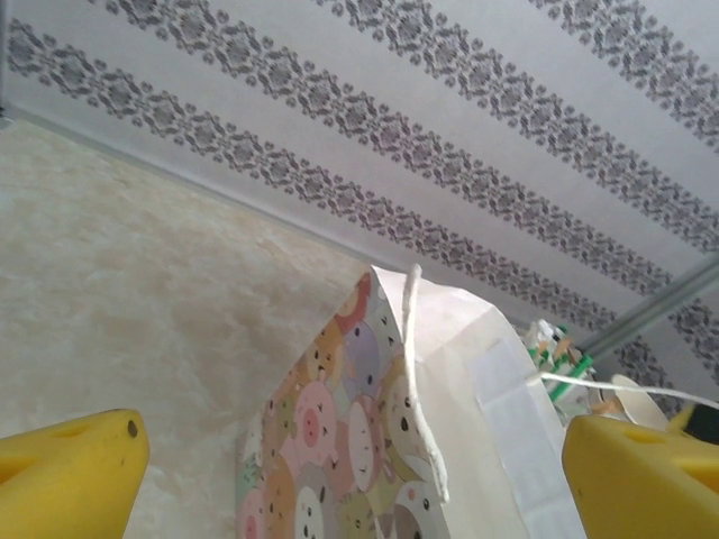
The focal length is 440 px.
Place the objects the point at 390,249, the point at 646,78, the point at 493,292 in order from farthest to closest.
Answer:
the point at 493,292, the point at 390,249, the point at 646,78

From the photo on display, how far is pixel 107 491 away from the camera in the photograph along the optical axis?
8.1 centimetres

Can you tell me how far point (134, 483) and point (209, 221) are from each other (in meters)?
0.58

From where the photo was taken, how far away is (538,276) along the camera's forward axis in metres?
0.87

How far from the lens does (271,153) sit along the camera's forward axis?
2.201ft

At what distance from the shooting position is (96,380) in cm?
41.1

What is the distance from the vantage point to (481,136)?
669 millimetres

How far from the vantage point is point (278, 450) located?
0.35 metres

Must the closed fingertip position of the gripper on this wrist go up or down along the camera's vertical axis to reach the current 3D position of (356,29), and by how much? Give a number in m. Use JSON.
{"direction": "up", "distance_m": 0.346}

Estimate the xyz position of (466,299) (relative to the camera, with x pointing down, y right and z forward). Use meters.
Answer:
(0.019, 0.086, 0.331)

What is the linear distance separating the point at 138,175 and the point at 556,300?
32.06 inches

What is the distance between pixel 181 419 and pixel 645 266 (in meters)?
0.88

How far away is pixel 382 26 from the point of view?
0.56 m

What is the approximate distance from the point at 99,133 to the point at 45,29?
134 mm

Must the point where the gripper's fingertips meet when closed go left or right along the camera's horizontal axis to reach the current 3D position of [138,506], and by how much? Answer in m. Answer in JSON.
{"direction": "left", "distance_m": 0.178}

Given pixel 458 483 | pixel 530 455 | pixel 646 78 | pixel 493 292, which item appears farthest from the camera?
pixel 493 292

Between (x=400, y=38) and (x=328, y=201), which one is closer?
(x=400, y=38)

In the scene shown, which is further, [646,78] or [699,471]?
[646,78]

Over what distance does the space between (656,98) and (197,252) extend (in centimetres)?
69.2

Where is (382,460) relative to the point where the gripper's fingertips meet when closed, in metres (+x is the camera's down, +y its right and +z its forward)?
(0.067, 0.016, 0.143)

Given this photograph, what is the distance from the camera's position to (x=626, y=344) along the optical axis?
0.96m

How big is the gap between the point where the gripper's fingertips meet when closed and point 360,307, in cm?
20.0

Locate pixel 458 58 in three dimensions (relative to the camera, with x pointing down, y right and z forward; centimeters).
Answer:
(-28.9, 14.4, 59.1)

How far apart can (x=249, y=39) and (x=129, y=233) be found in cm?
28.9

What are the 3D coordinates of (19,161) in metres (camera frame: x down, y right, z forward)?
(-0.136, -0.403, 0.530)

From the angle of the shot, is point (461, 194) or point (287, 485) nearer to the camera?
point (287, 485)

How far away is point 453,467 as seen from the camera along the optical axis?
1.076 feet
